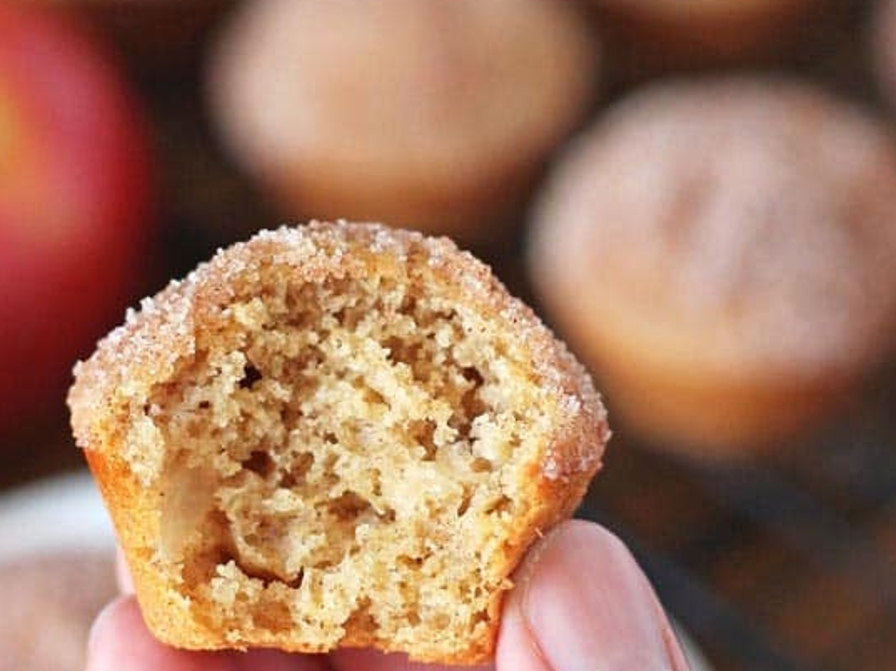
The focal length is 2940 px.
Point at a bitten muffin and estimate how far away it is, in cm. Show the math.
Location: (336, 444)
Edge pixels: (85, 454), (606, 429)
Span in the image = √((606 − 85)² + (454 − 429)²) = 522 px
True span ≈ 4.9 cm
Depth = focal length × true span / span in the image = 2940 × 4.9 / 522 = 27.6 cm
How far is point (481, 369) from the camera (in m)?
0.28
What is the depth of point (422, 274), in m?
0.28
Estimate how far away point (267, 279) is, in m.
0.27
